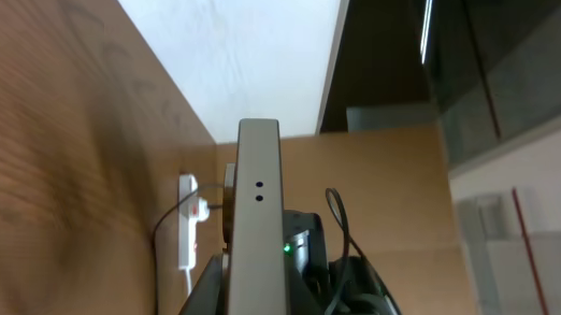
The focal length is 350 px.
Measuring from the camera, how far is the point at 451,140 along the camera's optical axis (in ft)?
10.513

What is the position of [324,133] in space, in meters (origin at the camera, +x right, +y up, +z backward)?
(0.149, 0.082, -1.219)

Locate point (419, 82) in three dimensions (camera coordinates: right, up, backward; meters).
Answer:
(0.772, 0.420, -1.976)

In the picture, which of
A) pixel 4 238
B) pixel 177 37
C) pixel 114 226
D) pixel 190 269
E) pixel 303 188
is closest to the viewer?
pixel 4 238

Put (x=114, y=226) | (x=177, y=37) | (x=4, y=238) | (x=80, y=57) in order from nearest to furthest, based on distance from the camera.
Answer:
(x=4, y=238) → (x=80, y=57) → (x=114, y=226) → (x=177, y=37)

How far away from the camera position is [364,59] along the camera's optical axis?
6.474 ft

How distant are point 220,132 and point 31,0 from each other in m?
0.852

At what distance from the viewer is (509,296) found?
113.95 inches

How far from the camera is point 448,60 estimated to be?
10.173ft

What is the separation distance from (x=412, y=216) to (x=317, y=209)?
29.5 cm

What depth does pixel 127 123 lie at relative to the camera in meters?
0.537

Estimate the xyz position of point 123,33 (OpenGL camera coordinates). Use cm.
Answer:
(-25.4, 19.9, -54.3)

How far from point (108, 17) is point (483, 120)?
122.11 inches

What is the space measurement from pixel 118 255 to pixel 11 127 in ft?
0.817

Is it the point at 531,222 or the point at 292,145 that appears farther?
the point at 531,222

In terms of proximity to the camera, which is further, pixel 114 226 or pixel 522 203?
pixel 522 203

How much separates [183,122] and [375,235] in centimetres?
68.6

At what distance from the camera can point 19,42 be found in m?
0.313

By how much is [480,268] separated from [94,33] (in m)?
3.412

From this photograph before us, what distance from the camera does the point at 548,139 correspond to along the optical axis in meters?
1.880

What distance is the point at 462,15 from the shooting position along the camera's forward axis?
2.998 meters

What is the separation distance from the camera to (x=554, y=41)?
7.401 feet
